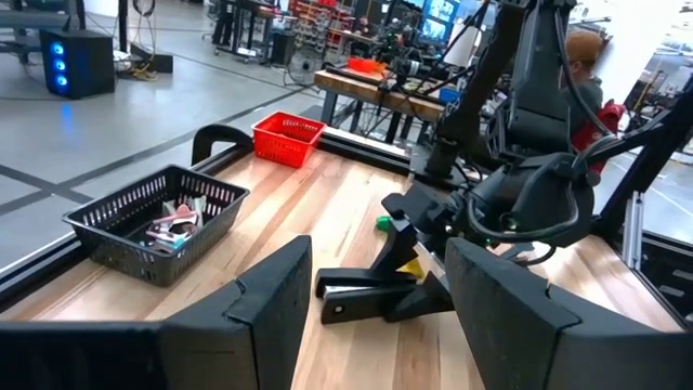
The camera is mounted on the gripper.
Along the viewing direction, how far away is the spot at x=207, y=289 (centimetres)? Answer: Approximately 35 centimetres.
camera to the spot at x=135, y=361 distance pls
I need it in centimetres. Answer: Approximately 4 centimetres.
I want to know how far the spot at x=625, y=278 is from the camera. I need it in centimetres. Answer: Approximately 59 centimetres.
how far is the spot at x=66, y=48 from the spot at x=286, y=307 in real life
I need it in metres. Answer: Approximately 3.55 metres.
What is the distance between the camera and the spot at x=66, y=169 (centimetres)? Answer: Approximately 194 centimetres.
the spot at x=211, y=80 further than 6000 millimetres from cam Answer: Nope.
